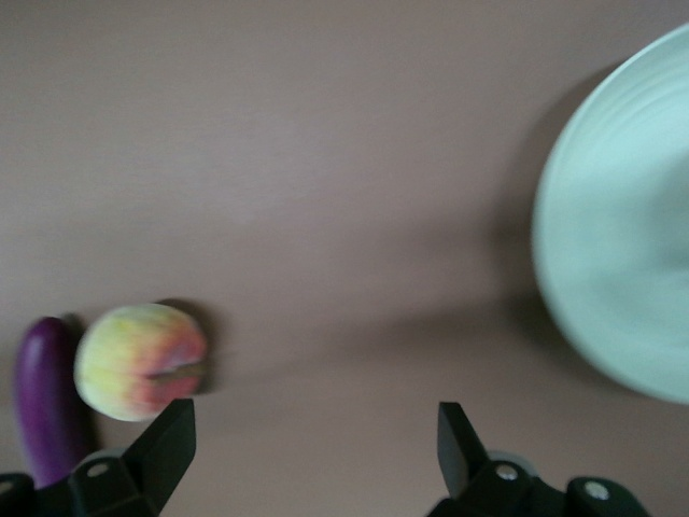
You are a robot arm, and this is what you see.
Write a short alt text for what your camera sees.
A robot gripper's view of an eggplant and a peach on the left and a pale mint plate on the right of a plain surface.
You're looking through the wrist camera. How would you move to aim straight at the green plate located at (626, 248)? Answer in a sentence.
In the plane perpendicular to the gripper's axis, the tool must move to align with the green plate located at (626, 248) by 0.193 meters to the right and 0.055 meters up.
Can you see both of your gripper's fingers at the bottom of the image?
Yes, both are visible.
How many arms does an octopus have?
Eight arms
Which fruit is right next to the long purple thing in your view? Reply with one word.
Peach
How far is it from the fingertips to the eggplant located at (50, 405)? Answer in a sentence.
The eggplant located at (50, 405) sits 0.266 meters from the gripper's fingertips.
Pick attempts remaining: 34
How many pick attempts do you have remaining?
I have 34 pick attempts remaining.
